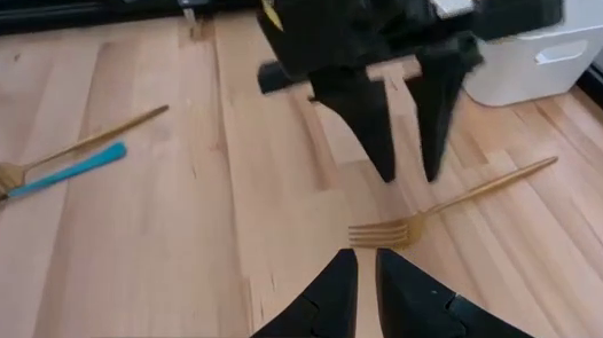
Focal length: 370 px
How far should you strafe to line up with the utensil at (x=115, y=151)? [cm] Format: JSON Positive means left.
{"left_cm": 21}

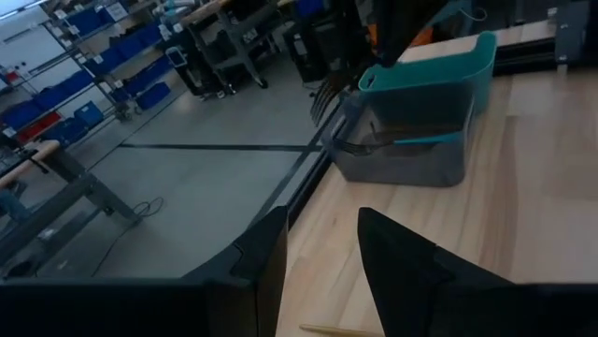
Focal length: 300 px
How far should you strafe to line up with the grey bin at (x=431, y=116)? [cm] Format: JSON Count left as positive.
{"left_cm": -19}

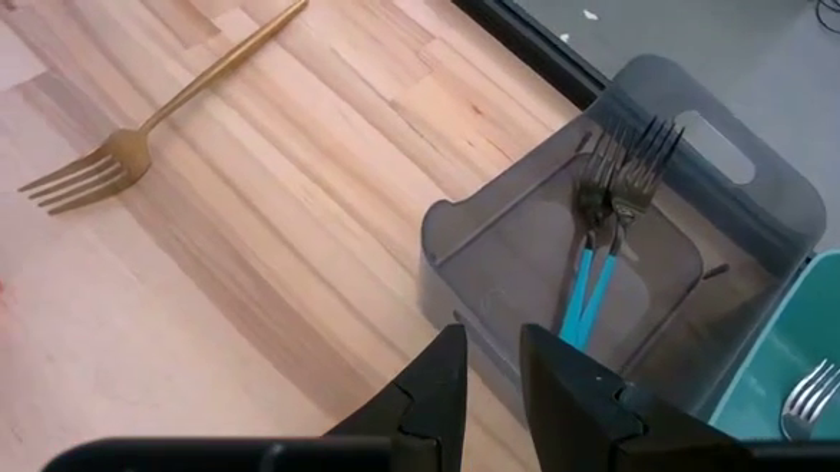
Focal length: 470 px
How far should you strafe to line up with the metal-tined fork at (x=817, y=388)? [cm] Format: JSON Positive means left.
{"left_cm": -22}

